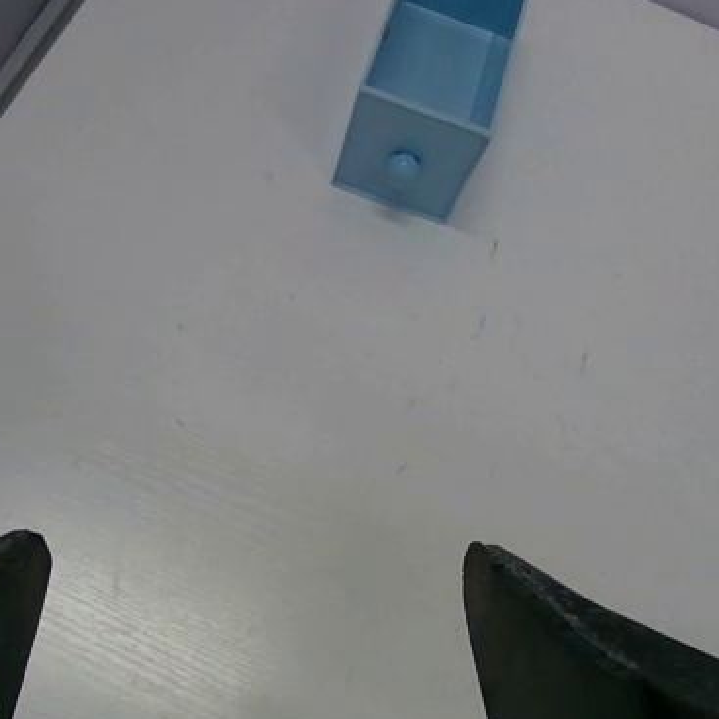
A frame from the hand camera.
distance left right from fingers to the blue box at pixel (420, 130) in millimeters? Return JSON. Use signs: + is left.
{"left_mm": -76}
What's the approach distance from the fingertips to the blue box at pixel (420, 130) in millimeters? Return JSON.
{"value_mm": 313}
